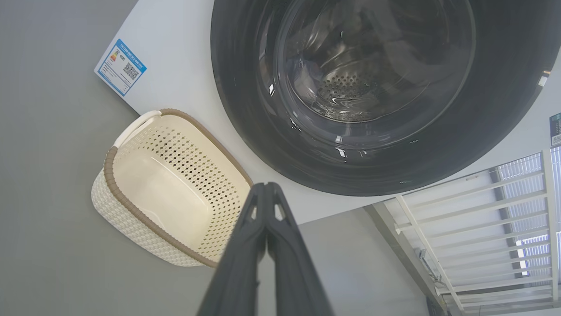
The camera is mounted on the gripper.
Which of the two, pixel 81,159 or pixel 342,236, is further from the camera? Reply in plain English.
Pixel 342,236 is further.
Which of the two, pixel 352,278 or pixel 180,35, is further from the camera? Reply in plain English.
Pixel 352,278 is further.
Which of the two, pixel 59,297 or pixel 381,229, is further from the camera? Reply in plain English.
Pixel 381,229 is further.
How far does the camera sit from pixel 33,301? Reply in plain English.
Roughly 27.8 centimetres.
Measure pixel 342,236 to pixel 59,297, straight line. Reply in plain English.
It comes to 101.5 centimetres.
